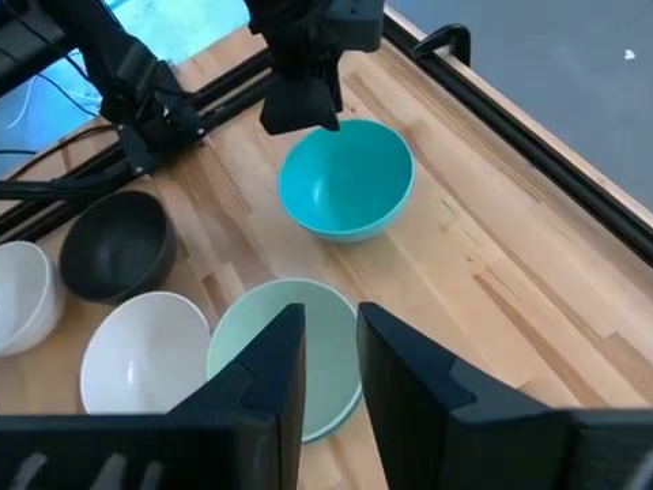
1. How much distance separates the camera from the spot at pixel [369, 334], in centimeters? Just the number.
9.3
2. am i right that the spot at pixel [132, 67] is further from camera than the spot at pixel [650, 184]
(Y/N)
N
3. Find the distance between the spot at pixel [369, 334] and the spot at pixel [57, 361]. (Unit: centimeters) Just the number.
59.5
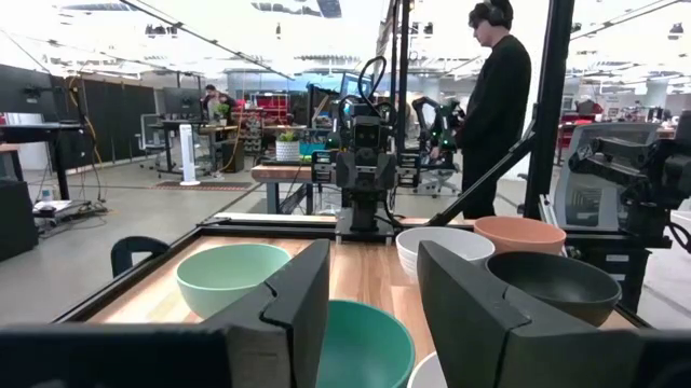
4. How much distance separates the camera from the spot at pixel [447, 230], in centimeters? Just the number.
61.5
5. am i right that the spot at pixel [371, 153] is further from camera than the spot at pixel [260, 32]
(Y/N)
N
6. Find the distance between the spot at pixel [66, 137] and the spot at pixel [260, 32]. (Unit: centimeters) Just the number.
288.2
